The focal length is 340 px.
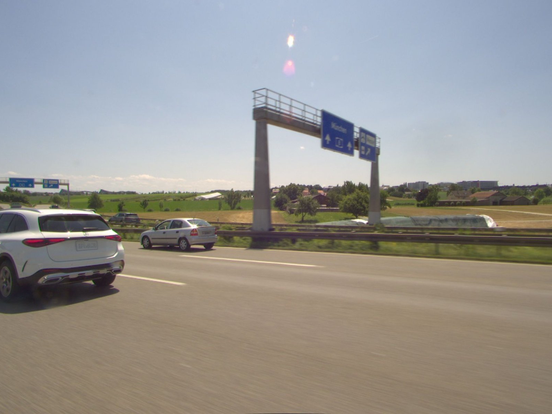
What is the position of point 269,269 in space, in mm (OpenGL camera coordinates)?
(-175, -1727, -9633)

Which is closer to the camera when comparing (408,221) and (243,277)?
(243,277)

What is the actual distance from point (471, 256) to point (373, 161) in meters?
19.4

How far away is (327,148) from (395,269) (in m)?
14.9

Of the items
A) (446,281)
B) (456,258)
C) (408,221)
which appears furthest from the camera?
(408,221)

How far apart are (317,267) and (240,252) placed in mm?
5501

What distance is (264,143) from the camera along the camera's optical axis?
61.7 ft

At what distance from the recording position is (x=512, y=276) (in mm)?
8391

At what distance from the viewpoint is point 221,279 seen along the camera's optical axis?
27.3 ft

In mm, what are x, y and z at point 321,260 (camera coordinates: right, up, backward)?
(1593, -1792, -11721)

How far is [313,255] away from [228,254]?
3481 millimetres

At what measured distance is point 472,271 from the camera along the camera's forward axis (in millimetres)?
9223

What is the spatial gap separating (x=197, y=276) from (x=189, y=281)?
0.63 metres

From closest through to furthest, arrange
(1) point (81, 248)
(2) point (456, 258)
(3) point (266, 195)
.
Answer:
1. (1) point (81, 248)
2. (2) point (456, 258)
3. (3) point (266, 195)

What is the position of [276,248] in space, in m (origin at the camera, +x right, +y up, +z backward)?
(0.02, -1.85, -15.65)

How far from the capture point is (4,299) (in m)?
6.42

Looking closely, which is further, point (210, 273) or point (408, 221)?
point (408, 221)

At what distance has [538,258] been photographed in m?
10.7

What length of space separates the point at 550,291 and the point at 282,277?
5691 mm

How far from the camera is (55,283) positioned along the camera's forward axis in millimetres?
5208

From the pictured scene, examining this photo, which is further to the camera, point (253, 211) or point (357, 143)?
point (357, 143)

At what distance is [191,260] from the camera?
12088mm

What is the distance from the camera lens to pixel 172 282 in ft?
26.2
